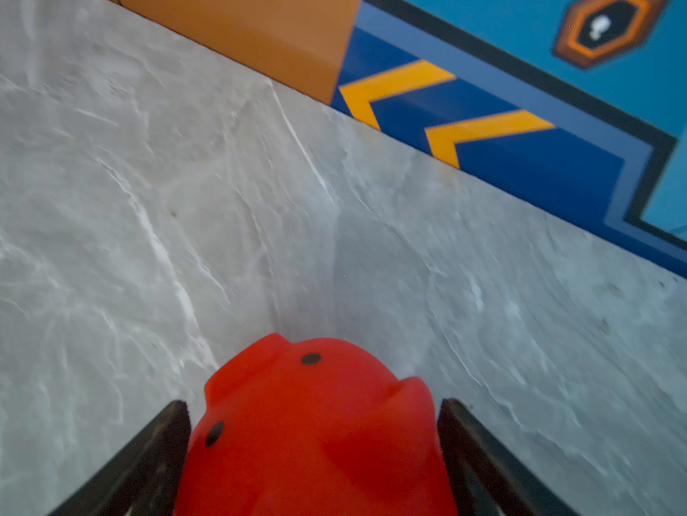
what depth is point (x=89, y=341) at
Maybe 5.8 inches.
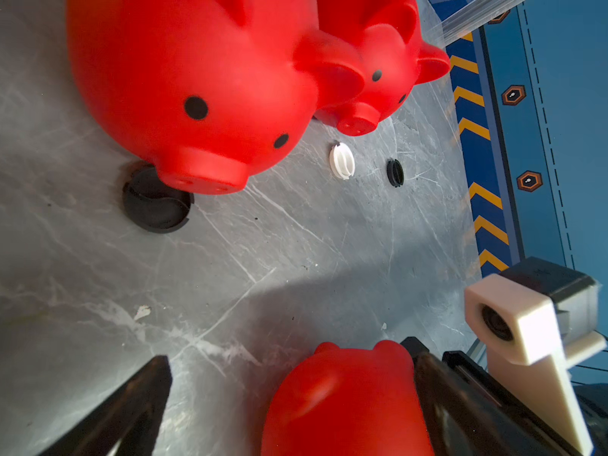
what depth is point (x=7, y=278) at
Maybe 3.9 inches.
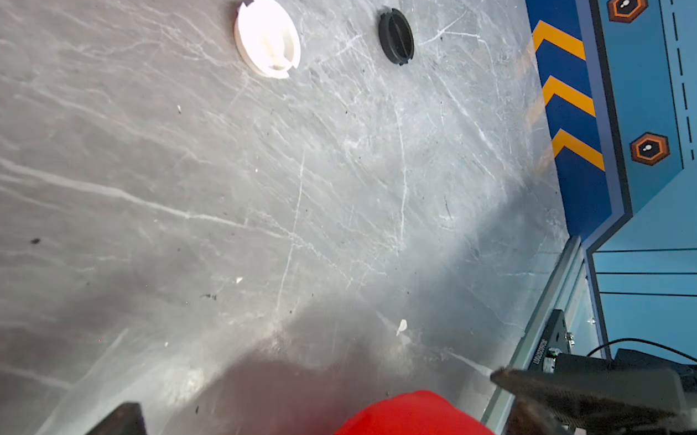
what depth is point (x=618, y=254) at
Maybe 25.6 inches.
